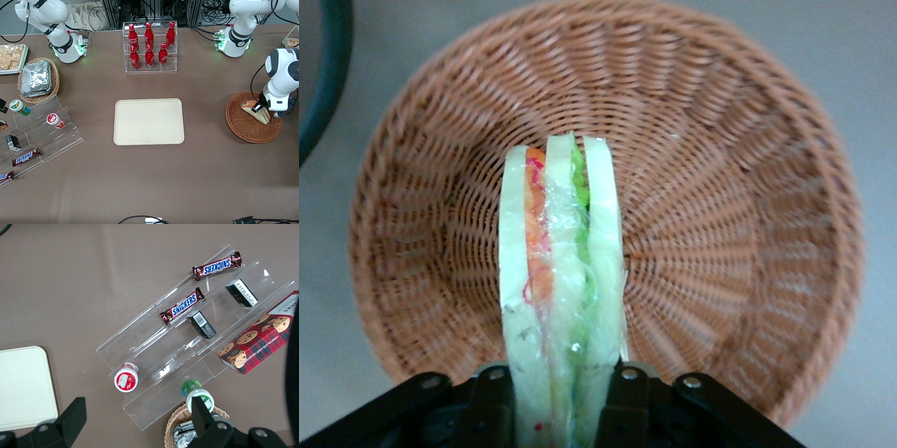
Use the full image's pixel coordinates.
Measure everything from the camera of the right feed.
The distance between the lens and the spot at pixel (720, 173) is 23.4 centimeters.
The distance between the lens and the basket weave at (719, 233) is 23.8 centimeters.
The distance between the lens and the spot at pixel (661, 80) is 21.6 centimeters.
The distance between the lens and the spot at pixel (602, 108) is 23.1 centimeters.
The distance between the lens and the spot at pixel (510, 311) is 12.4 centimeters.
